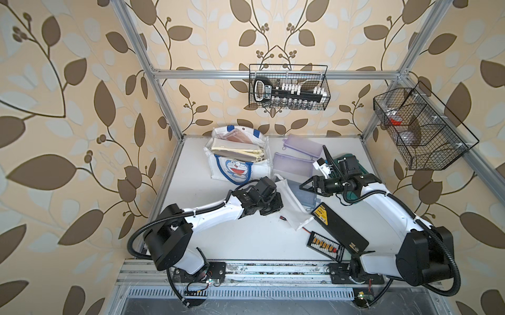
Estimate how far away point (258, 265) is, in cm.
78.3
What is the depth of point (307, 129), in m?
1.224
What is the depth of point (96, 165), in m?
0.647
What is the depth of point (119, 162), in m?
0.754
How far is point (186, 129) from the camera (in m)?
1.240
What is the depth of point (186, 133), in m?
1.268
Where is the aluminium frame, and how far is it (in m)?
(234, 274), 0.762 m
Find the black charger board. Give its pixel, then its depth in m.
(334, 250), 0.794 m
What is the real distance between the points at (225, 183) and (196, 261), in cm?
39.5
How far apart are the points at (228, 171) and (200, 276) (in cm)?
45.3
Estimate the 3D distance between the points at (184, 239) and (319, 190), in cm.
48.6
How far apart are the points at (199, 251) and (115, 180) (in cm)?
42.3
